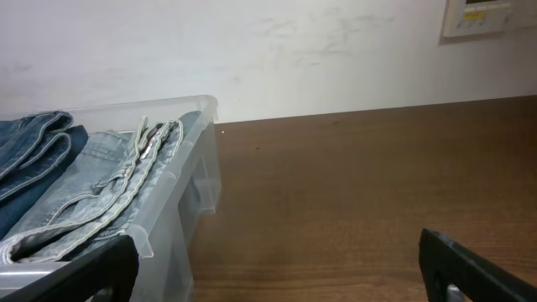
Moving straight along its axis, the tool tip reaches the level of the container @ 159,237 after 77 millimeters.
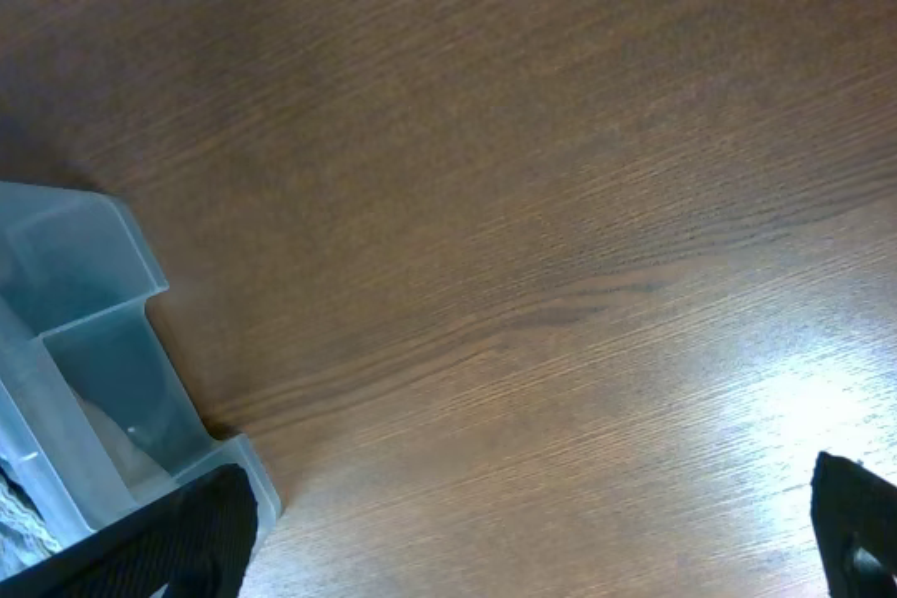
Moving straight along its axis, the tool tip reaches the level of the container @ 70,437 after 108 millimeters.
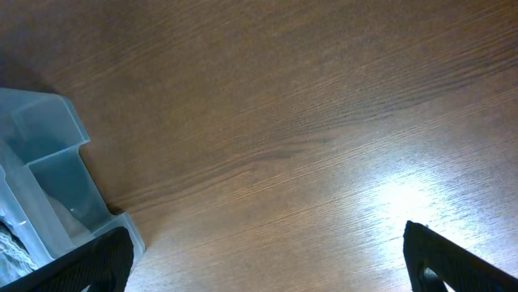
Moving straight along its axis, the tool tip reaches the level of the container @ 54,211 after 121 millimeters.
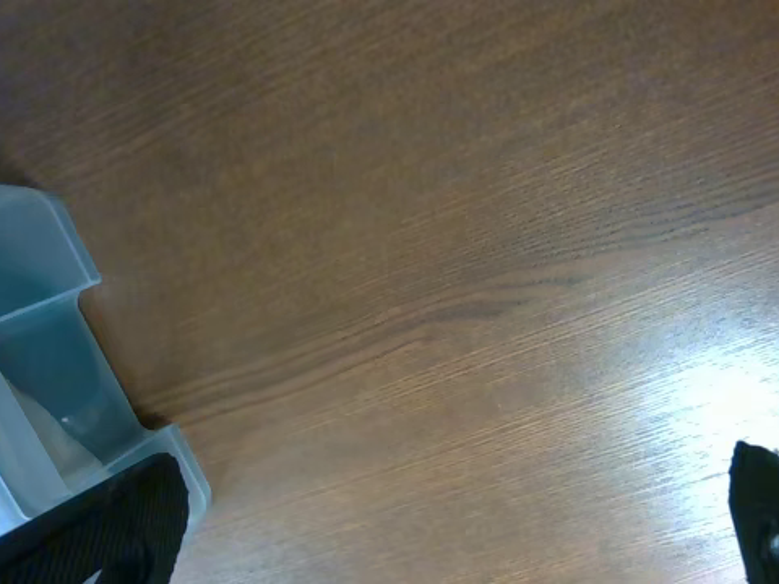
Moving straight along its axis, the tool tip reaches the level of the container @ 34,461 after 108 millimeters.
